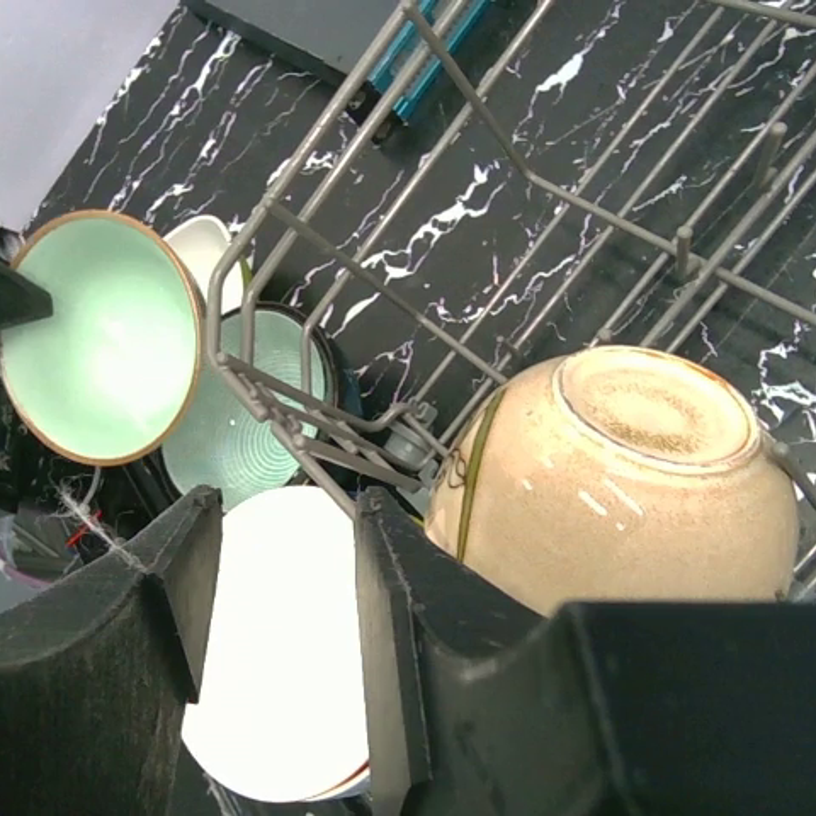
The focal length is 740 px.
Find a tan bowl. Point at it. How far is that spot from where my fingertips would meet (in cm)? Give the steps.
Where the fingertips would meet: pixel (281, 503), depth ≈ 14.9 cm
Tan bowl: pixel (617, 497), depth ≈ 19.8 cm
Ahead = object depth - fingertip depth = 19.8 - 14.9 = 4.9 cm
Right of the fingertips ≈ 8.8 cm
Down from the fingertips ≈ 0.4 cm
Distance = sqrt(ahead^2 + right^2 + down^2) = sqrt(4.9^2 + 8.8^2 + 0.4^2) = 10.1 cm
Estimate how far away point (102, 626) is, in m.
0.077
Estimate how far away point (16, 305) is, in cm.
36.3
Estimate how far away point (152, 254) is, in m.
0.348
